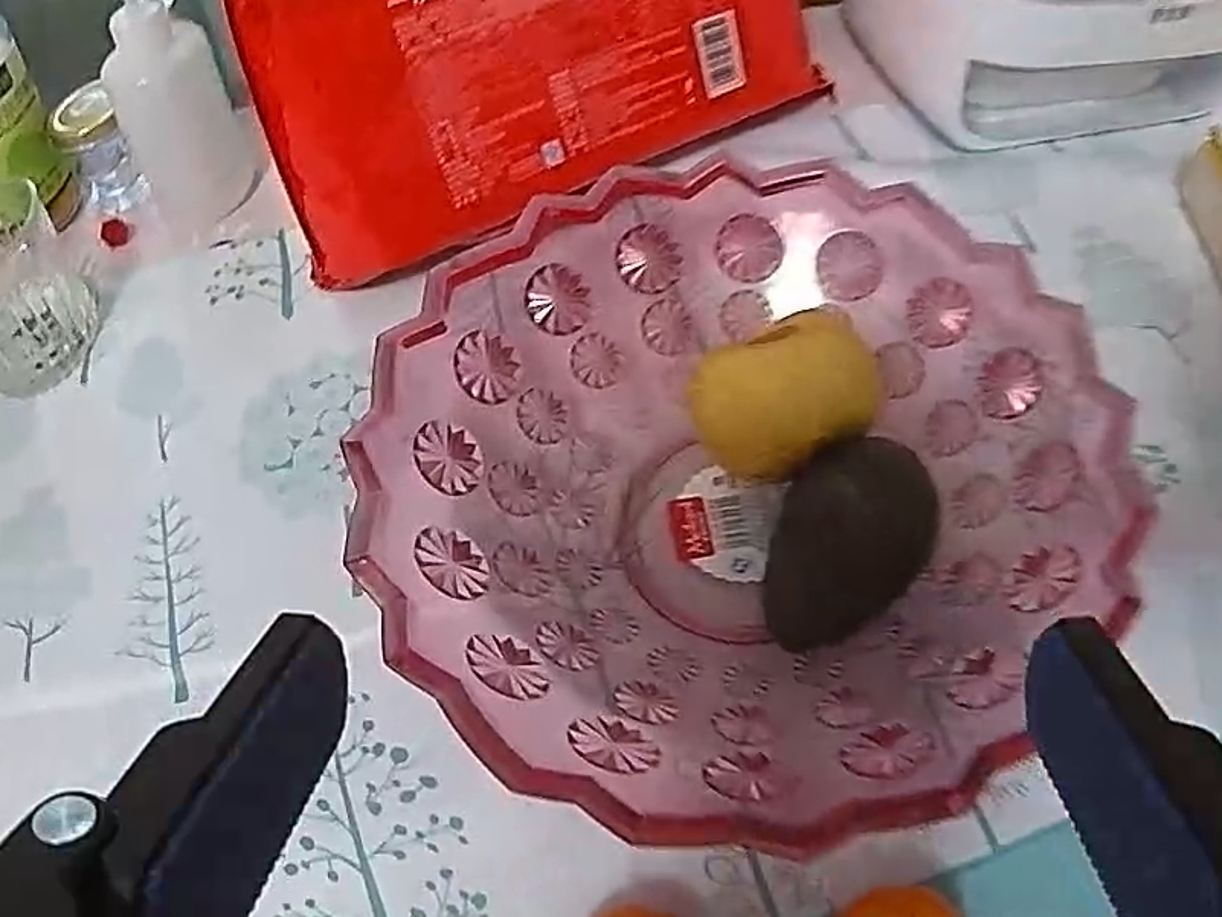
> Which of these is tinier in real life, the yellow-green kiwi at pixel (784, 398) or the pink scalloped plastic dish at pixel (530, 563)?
the yellow-green kiwi
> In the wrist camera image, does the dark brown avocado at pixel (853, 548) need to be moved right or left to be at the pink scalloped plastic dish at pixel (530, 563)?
left
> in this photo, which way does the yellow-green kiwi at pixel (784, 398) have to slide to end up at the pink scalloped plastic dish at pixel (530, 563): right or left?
left
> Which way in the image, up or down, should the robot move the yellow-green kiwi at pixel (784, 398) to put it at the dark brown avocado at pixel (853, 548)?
down
